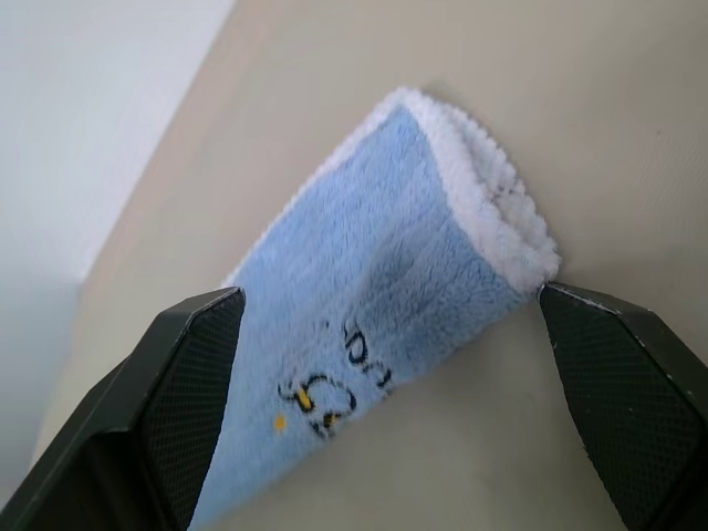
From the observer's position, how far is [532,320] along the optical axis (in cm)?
9.6

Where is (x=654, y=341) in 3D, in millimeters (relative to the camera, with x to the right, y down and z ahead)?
(47, 12, 67)

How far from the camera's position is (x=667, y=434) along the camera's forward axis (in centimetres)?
6.1

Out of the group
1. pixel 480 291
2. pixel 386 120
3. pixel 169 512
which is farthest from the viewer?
pixel 386 120

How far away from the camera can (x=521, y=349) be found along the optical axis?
9.6 cm

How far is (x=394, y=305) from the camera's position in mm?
117

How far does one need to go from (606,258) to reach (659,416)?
0.124 feet

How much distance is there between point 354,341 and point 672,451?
0.081 metres

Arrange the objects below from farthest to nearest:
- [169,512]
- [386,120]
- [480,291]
[386,120] → [480,291] → [169,512]

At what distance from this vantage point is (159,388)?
61mm

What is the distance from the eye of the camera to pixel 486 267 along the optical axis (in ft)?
0.318

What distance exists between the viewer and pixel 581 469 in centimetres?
8.4

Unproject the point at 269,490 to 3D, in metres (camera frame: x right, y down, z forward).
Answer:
(-0.028, 0.079, 0.152)

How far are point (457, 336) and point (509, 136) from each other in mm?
52

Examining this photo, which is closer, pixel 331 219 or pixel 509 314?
pixel 509 314

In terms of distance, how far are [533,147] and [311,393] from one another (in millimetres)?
95

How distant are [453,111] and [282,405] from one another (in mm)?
108

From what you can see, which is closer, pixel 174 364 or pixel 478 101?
pixel 174 364

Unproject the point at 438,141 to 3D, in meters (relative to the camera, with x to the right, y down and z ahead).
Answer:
(0.024, -0.033, 0.117)

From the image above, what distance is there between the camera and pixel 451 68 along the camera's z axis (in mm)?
131

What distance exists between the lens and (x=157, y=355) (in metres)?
0.065

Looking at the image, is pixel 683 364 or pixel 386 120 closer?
pixel 683 364

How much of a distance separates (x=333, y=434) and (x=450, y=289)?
6.1cm
